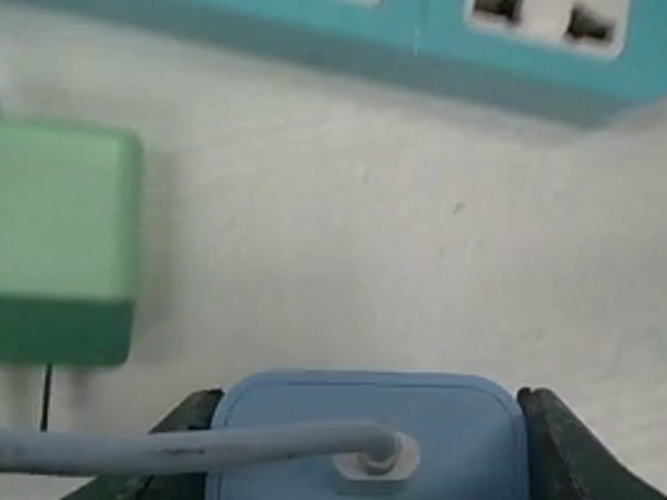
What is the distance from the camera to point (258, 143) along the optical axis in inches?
8.37

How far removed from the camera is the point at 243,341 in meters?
0.21

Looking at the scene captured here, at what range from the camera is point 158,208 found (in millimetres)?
209

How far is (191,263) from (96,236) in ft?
0.10

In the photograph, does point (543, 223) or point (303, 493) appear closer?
point (303, 493)

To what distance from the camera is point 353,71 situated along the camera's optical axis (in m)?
0.21

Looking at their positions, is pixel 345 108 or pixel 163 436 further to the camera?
pixel 345 108

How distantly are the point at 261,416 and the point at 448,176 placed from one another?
10.3 cm

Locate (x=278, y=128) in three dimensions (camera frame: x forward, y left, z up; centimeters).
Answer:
(21.3, 1.2, 2.6)

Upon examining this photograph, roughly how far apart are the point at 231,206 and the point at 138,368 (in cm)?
3.9

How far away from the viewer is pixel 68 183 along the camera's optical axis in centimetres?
18.1

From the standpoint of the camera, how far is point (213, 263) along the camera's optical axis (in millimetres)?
210

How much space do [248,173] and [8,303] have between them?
0.192 feet

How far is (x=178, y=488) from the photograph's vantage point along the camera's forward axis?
0.11 metres

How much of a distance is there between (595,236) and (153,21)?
4.25 inches

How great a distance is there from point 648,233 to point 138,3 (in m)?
0.12

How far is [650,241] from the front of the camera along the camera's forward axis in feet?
0.73

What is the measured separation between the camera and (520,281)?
0.22m

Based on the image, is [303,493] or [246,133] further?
[246,133]

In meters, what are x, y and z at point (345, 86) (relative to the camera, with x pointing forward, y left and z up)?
(0.215, -0.003, 0.036)

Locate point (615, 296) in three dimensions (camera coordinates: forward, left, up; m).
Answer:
(0.222, -0.066, -0.011)
